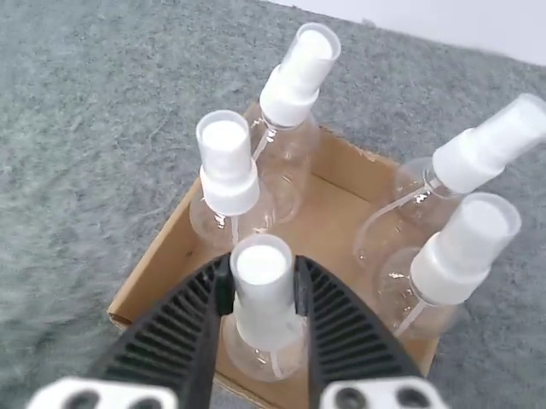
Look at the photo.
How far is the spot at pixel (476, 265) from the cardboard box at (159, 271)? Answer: 16 cm.
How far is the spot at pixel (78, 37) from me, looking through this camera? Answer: 34 cm.
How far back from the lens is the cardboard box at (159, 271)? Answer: 22 cm.
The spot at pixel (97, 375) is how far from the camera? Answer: 7 cm.
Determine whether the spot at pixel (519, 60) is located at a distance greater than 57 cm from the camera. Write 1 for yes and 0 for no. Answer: 0
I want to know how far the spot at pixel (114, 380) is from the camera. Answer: 7 cm.
